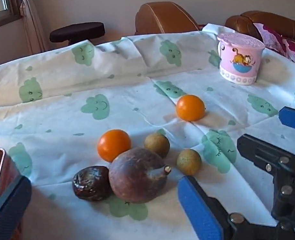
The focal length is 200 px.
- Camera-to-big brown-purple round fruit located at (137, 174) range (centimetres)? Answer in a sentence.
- That's 14.4 centimeters.
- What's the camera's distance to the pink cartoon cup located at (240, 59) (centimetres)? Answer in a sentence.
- It's about 33.3 centimeters away.
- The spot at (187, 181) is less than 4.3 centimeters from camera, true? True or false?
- False.
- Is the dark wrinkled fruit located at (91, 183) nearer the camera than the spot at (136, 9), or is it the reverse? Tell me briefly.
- Should be the dark wrinkled fruit located at (91, 183).
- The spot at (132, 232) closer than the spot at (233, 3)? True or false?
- True.
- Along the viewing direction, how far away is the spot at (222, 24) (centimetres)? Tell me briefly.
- About 232.1 centimeters.
